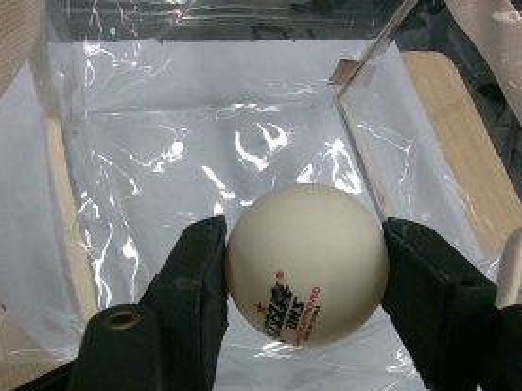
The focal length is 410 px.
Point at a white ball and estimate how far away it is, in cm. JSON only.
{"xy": [307, 263], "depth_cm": 7.3}
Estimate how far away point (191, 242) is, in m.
0.086
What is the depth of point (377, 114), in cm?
38.9
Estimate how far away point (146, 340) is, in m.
0.062
